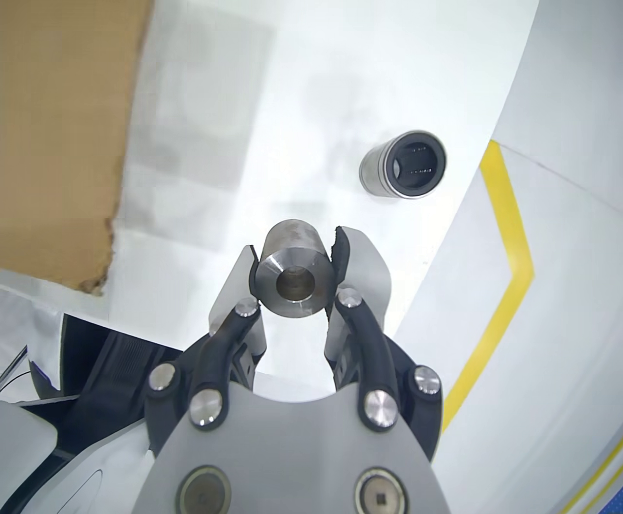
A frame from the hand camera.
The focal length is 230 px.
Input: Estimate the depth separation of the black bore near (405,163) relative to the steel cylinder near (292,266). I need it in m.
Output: 0.122m
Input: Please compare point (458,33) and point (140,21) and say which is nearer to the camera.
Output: point (140,21)
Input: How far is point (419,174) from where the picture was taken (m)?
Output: 0.198m
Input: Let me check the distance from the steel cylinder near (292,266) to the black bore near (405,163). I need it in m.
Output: 0.185m
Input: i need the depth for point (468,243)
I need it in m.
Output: 0.890m
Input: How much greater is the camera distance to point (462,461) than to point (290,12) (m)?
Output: 0.950m
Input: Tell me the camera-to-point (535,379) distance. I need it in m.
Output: 1.055m
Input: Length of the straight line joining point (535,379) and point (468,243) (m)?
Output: 0.894m
